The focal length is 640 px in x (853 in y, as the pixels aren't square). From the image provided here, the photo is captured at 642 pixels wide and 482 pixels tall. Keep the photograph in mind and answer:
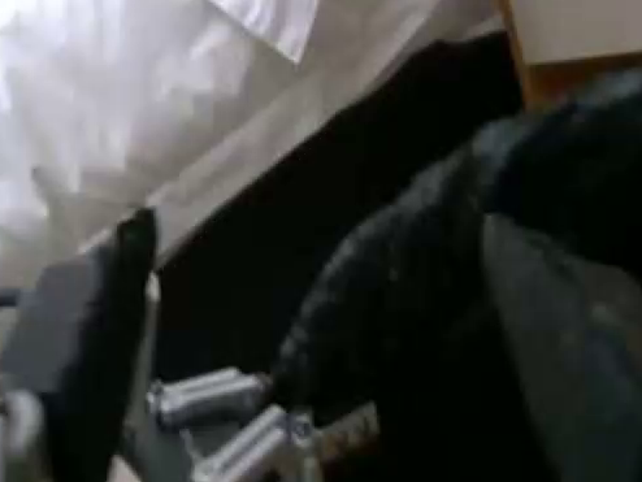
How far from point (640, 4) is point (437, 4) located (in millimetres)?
173

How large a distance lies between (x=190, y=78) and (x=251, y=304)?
197 millimetres

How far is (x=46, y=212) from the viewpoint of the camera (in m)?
0.51

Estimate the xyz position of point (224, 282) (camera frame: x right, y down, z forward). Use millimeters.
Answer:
(-100, 32, 639)

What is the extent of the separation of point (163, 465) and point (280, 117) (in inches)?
15.45

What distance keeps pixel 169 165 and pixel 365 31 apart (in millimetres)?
204

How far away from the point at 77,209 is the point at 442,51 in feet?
1.39

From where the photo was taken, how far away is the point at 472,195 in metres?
0.21

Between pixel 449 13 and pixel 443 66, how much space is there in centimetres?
8.9

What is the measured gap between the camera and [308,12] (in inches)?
20.71

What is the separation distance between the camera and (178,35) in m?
0.54

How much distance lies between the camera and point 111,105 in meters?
0.52

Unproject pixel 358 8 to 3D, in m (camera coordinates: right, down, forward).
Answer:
(0.032, -0.157, 0.577)

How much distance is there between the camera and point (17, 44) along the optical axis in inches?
19.69

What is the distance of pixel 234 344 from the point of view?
0.65 meters

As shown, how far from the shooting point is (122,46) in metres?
0.53

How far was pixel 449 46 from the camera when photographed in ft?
2.40

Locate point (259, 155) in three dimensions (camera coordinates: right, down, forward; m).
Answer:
(-0.059, -0.060, 0.591)
